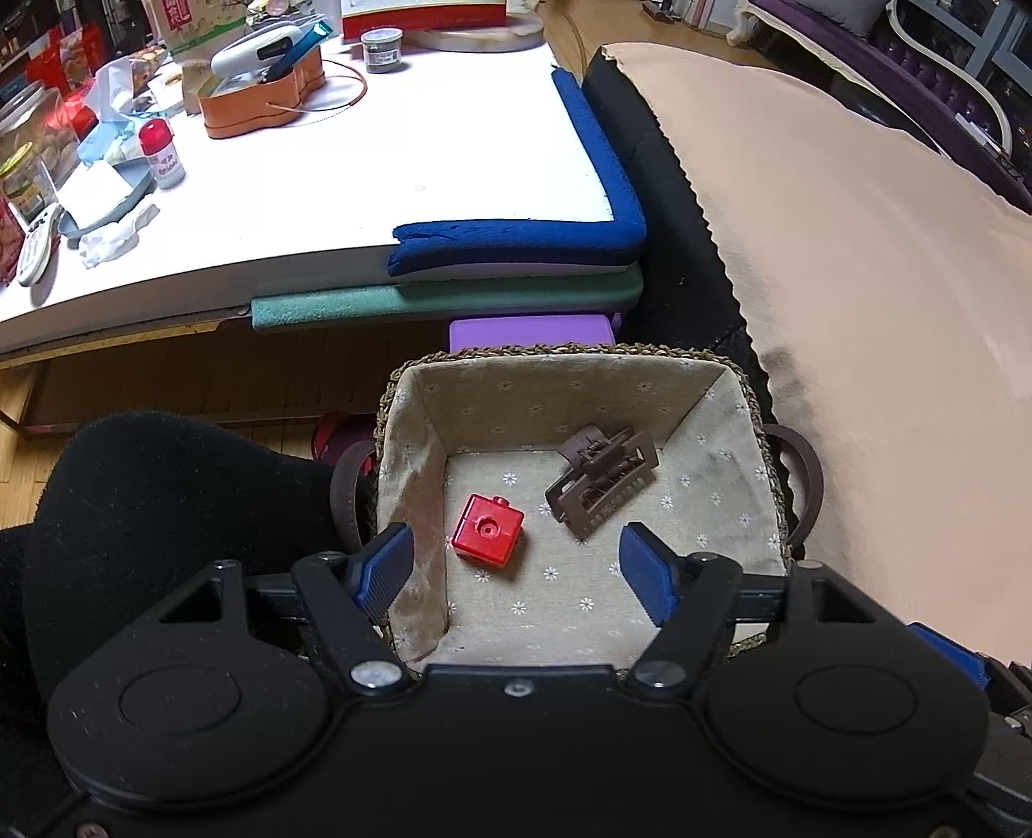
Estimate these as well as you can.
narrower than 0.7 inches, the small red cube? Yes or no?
No

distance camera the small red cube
11.4 inches

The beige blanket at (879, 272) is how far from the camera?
11.2 inches

